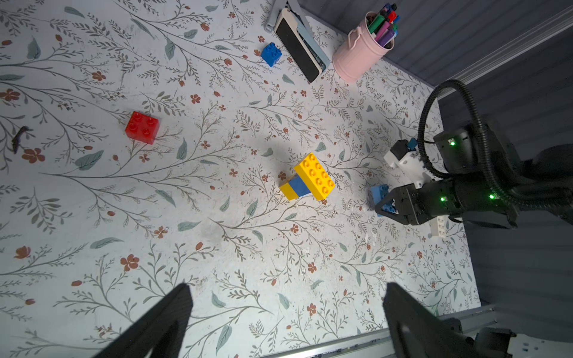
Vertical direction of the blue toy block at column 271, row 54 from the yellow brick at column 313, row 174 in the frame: up
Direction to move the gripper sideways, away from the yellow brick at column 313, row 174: left.
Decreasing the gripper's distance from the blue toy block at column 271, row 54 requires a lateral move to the left.
